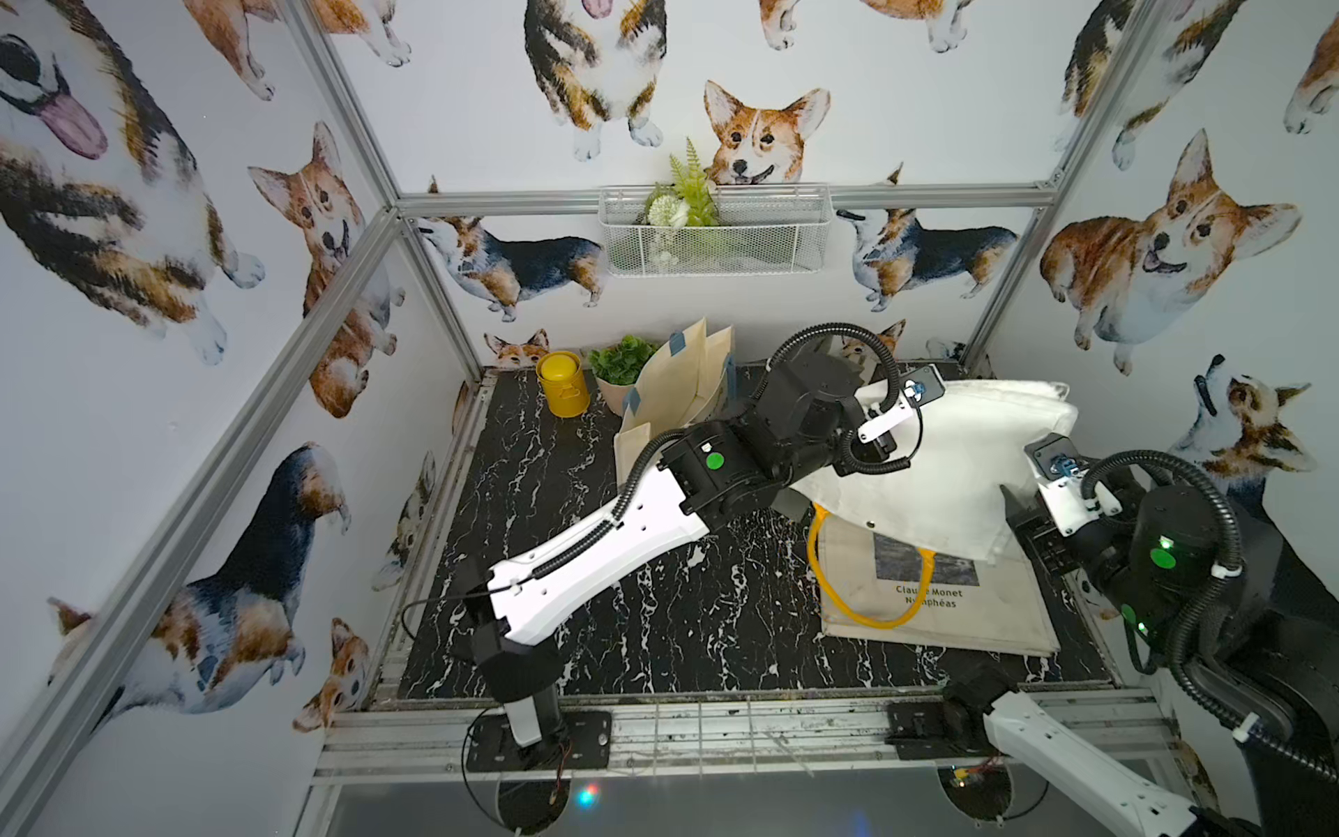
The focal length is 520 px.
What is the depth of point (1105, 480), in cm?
48.9
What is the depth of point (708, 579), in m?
0.913
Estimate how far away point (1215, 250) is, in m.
0.692
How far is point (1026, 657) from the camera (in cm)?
82.8
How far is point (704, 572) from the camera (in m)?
0.923
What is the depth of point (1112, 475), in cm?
48.2
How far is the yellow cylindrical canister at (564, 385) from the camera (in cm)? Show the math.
Endpoints: (556, 352), (571, 418)
Real size ≈ 15.0 cm
Apparent size = √((571 − 556)² + (418 − 352)²) = 68 px
Distance from the camera = focal length × real size ÷ apparent size = 520 × 15.0 ÷ 68 = 114.7 cm
